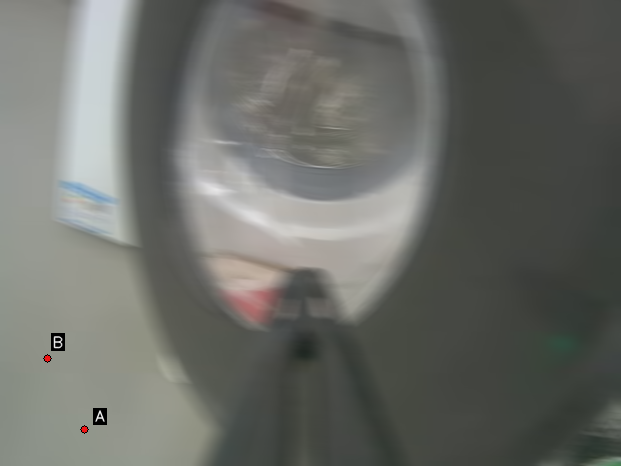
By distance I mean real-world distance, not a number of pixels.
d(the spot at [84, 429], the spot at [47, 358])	131 mm
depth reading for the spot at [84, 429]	460 mm
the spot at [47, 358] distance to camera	491 mm
